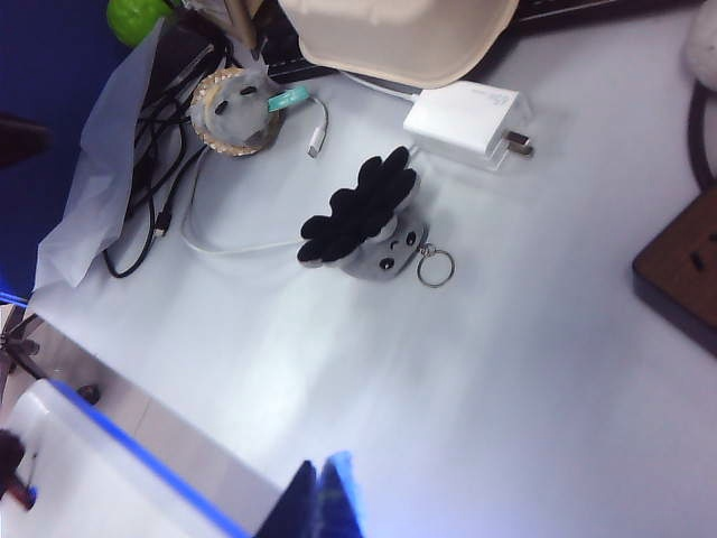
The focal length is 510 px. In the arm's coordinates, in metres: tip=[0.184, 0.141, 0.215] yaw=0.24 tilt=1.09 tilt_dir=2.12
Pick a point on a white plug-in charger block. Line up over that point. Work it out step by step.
White plug-in charger block: at (465, 120)
Going straight down, the gripper lands at: (555, 503)
Error right in the image ~ -0.014 m
Error up in the image ~ 0.212 m
Image right, in the arm's axes = (cos(yaw), sin(yaw)) = (cos(0.24), sin(0.24)) = (0.971, 0.238)
Image up, in the arm's axes = (-sin(yaw), cos(yaw)) = (-0.238, 0.971)
Move = error right * image right + error up * image up = -0.014 * (0.971, 0.238) + 0.212 * (-0.238, 0.971) = (-0.064, 0.203) m
New position = tip + move = (0.184, 0.141) + (-0.064, 0.203) = (0.120, 0.344) m
Length of the move = sqrt((-0.064)**2 + 0.203**2) = 0.213 m
Lined up to begin with (within 0.02 m)? 0.213 >= 0.02, so no
